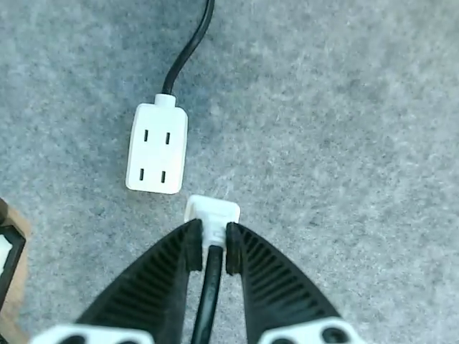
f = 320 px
### Measure the width of the white rectangular plastic outlet block from the image.
Approximately 32 millimetres

### Can u tell how long the white rectangular plastic outlet block is
Approximately 57 millimetres

### please estimate depth for the small white two-prong plug
Approximately 140 millimetres

### The small white two-prong plug seen at (x=213, y=217) to the white rectangular plastic outlet block seen at (x=156, y=148), how far?
Approximately 67 millimetres

